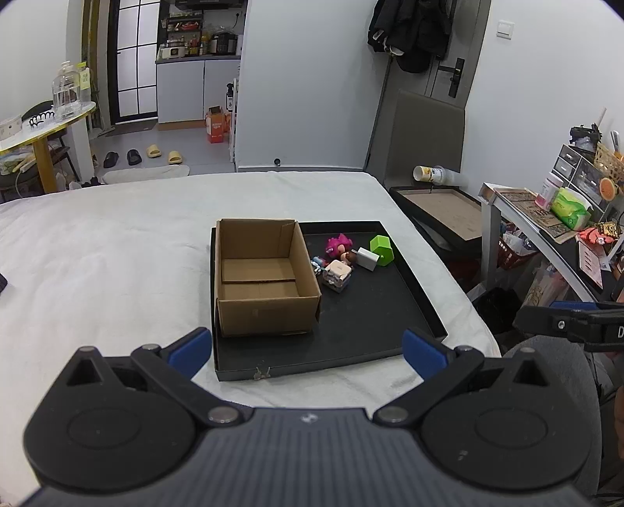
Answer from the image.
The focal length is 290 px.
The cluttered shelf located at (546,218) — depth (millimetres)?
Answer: 483 millimetres or so.
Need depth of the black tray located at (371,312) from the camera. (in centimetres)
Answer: Maybe 53.4 centimetres.
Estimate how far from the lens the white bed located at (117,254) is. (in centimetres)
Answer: Roughly 56.6 centimetres from the viewpoint.
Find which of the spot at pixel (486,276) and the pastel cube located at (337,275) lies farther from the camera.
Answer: The spot at pixel (486,276) is the farther one.
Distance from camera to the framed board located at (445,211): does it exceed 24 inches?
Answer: yes
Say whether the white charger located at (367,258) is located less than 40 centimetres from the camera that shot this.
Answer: no
